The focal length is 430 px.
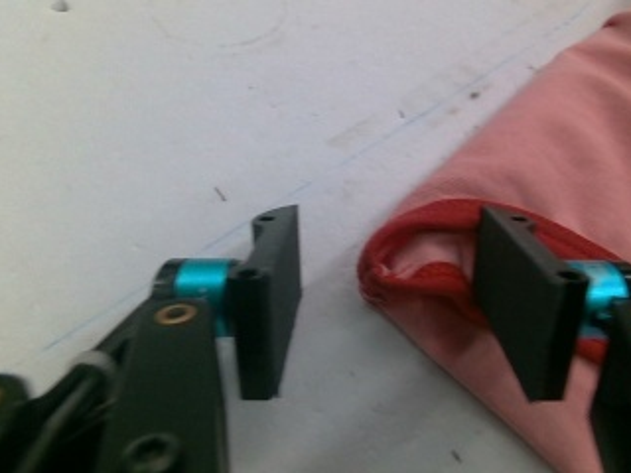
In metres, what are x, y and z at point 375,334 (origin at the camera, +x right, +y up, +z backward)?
(0.015, -0.024, -0.106)

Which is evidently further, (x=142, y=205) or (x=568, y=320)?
(x=142, y=205)

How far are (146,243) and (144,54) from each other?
74mm

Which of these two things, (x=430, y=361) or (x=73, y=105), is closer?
(x=430, y=361)

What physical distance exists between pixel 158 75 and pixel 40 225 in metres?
0.061

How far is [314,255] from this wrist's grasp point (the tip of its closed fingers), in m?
0.020

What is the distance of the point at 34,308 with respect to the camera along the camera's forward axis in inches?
4.16

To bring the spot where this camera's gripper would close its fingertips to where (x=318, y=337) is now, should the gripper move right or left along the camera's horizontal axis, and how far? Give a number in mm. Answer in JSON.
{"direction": "left", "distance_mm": 18}

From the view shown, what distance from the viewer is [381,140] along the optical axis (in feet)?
0.447

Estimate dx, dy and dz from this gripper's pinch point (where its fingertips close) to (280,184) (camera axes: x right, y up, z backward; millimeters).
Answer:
(-29, 23, -14)

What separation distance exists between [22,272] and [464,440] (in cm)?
11.2

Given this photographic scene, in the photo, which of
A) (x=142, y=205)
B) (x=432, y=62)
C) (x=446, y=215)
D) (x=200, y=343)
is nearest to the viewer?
(x=200, y=343)

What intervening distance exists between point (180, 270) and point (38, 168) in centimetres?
7.3

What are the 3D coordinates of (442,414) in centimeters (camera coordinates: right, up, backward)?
(3.0, -4.1, -9.7)

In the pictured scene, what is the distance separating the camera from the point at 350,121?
140mm

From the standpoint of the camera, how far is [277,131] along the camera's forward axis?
0.447ft

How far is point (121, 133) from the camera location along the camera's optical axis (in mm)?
133

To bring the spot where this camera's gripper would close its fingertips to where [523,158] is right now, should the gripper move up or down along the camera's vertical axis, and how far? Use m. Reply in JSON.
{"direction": "up", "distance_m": 0.028}

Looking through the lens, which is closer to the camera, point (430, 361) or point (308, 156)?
point (430, 361)

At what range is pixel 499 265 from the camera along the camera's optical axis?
8.3cm

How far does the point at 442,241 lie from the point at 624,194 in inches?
2.15

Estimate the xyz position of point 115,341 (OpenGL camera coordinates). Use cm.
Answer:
(-3.3, -1.8, -7.4)

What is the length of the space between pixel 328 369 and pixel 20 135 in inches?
4.38

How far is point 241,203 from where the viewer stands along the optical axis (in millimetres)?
122

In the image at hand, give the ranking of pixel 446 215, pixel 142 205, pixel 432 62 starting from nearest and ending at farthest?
pixel 446 215 < pixel 142 205 < pixel 432 62

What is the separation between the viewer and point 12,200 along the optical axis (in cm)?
12.0

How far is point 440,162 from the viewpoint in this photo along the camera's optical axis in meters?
0.133
